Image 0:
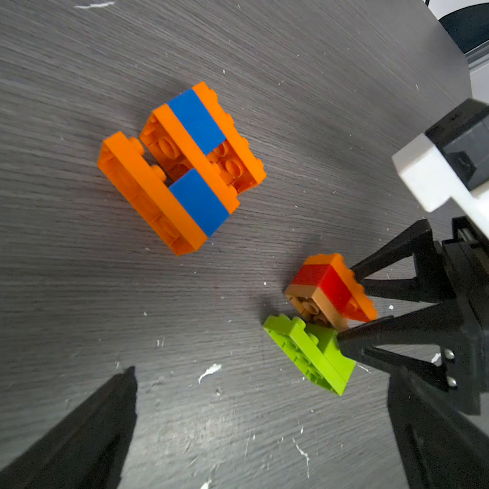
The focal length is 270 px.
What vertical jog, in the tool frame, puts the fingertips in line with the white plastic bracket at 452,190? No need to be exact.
5 centimetres up
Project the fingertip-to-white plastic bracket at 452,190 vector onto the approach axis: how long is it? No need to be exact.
about 7 centimetres
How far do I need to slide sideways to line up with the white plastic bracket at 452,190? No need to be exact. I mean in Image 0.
9 centimetres right
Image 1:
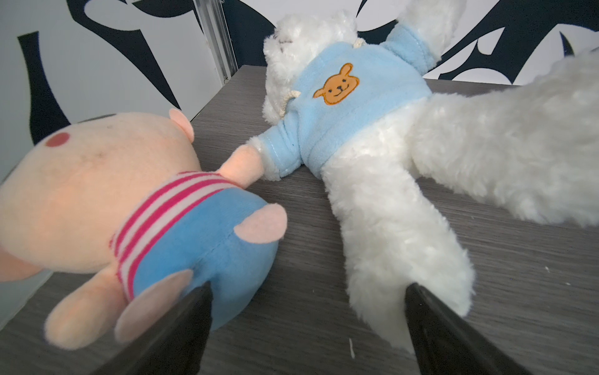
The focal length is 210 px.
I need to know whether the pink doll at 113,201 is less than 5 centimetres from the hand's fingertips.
no
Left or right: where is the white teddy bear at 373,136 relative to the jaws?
right
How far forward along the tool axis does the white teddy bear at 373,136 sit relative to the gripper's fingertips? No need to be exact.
about 9 centimetres
